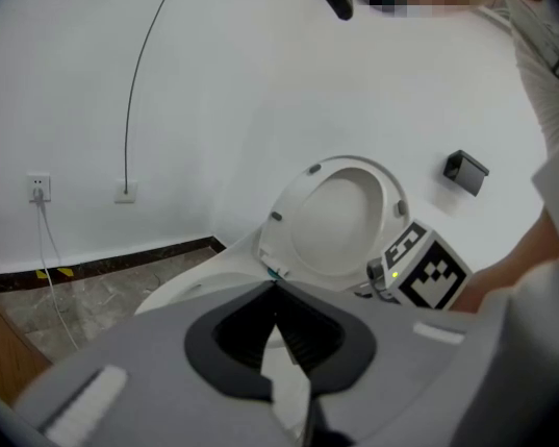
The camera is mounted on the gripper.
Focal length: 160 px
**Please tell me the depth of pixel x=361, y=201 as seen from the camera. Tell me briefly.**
Estimated at 16.4 inches.

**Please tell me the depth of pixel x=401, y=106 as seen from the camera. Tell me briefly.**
Estimated at 20.0 inches.

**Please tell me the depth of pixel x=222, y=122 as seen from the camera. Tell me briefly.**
Estimated at 26.5 inches.

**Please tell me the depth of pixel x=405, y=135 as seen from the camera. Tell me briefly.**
Estimated at 20.8 inches.

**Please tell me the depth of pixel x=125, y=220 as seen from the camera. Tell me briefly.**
Estimated at 19.9 inches.

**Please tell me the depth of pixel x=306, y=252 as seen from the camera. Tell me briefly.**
Estimated at 17.5 inches.

